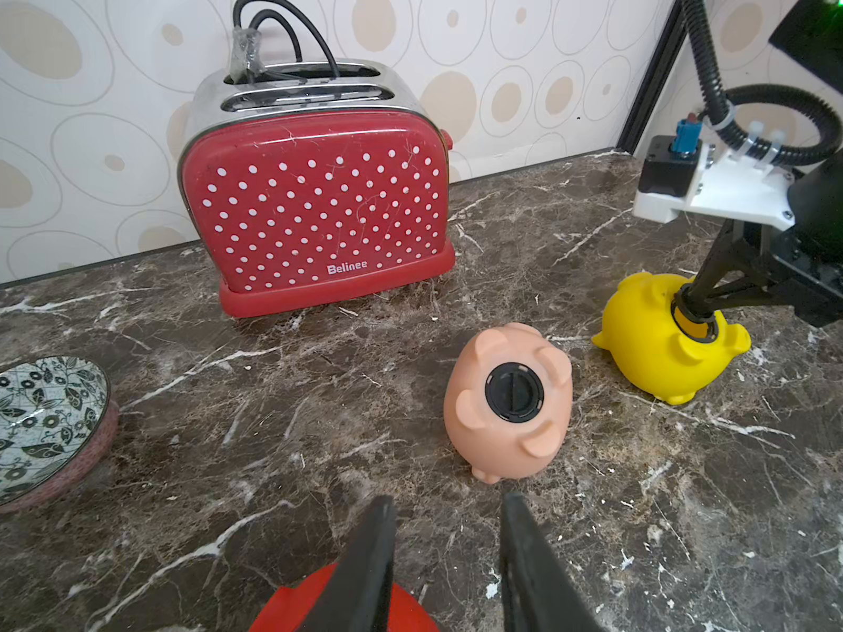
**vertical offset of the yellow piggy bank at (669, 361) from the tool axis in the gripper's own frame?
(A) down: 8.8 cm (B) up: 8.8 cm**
(A)

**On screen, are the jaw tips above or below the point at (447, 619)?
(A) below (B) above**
(B)

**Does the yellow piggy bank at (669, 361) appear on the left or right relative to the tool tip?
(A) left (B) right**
(B)

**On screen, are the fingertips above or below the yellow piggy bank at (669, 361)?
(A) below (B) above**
(A)

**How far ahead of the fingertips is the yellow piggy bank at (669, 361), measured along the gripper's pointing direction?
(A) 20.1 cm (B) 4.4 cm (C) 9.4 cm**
(A)

